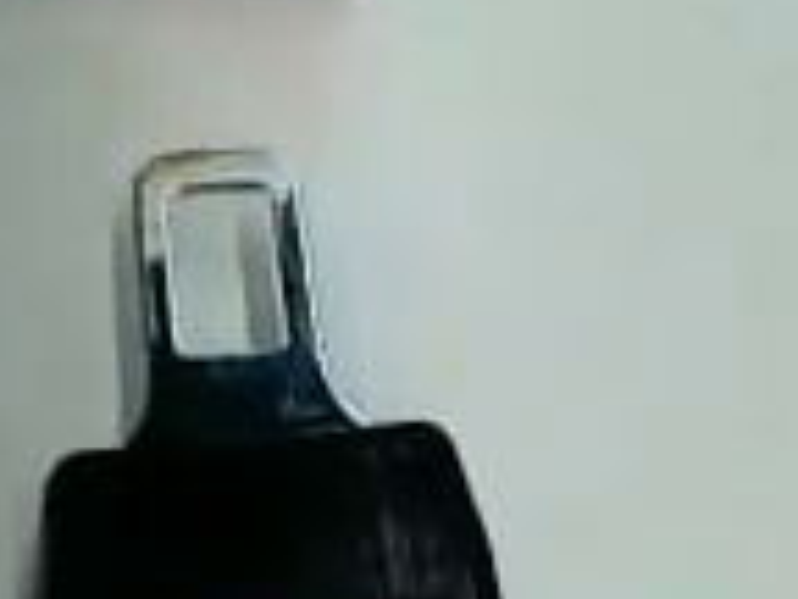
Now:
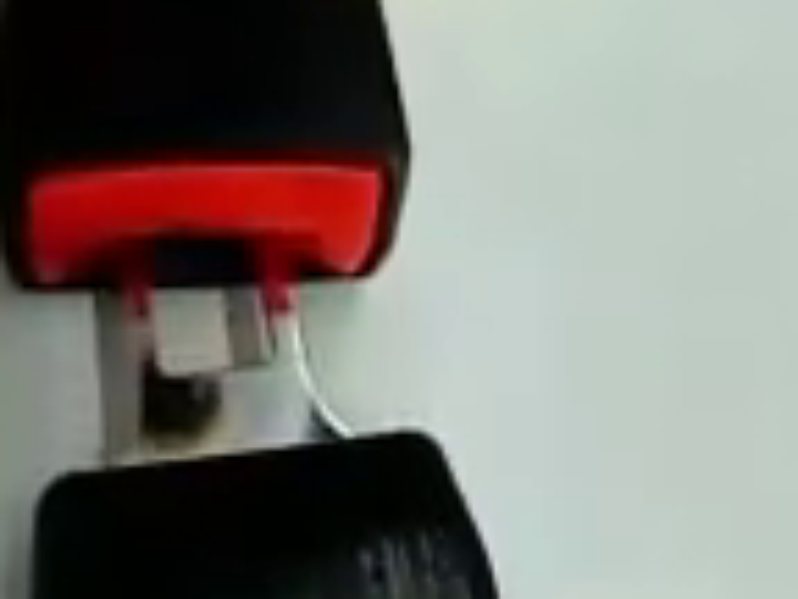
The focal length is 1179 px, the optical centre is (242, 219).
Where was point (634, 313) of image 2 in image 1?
[575, 16]
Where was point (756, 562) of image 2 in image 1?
[690, 222]
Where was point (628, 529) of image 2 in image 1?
[566, 181]
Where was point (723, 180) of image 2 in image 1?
out of view
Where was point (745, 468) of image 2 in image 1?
[679, 145]
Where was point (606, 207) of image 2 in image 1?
out of view
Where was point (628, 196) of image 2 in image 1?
out of view
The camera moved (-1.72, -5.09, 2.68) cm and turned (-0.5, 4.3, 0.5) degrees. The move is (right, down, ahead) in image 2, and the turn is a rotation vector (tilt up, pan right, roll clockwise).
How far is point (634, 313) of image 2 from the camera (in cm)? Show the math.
Match in image 1: (575, 16)
Lens distortion: too large to triangulate
Depth by eye ≈ 17.0 cm
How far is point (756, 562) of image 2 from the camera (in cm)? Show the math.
Match in image 1: (690, 222)
Lens distortion: too large to triangulate
Depth by eye ≈ 15.3 cm
